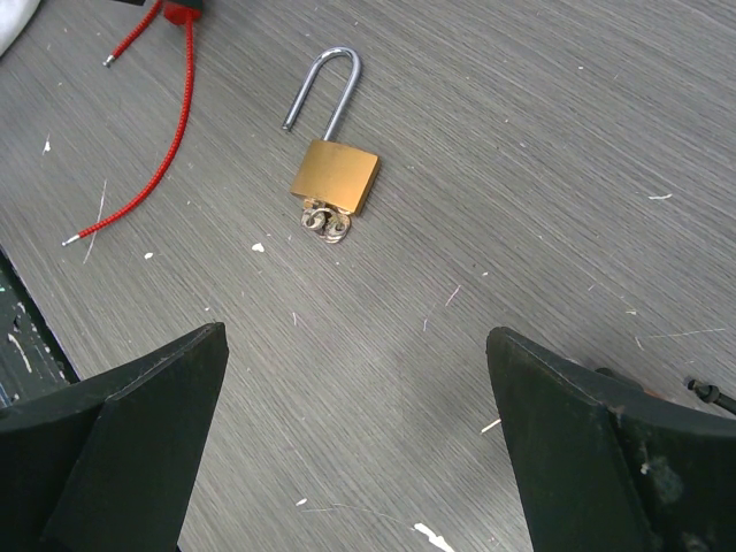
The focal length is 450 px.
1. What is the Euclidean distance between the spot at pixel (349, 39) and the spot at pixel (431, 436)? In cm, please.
30.6 centimeters
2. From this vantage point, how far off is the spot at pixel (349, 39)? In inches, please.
Looks like 14.2 inches.
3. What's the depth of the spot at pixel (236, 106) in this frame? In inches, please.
It's 15.1 inches away.
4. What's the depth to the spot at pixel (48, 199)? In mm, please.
435 millimeters or so.
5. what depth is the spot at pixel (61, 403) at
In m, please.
Somewhere near 0.082 meters.
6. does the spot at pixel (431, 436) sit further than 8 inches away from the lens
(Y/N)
Y
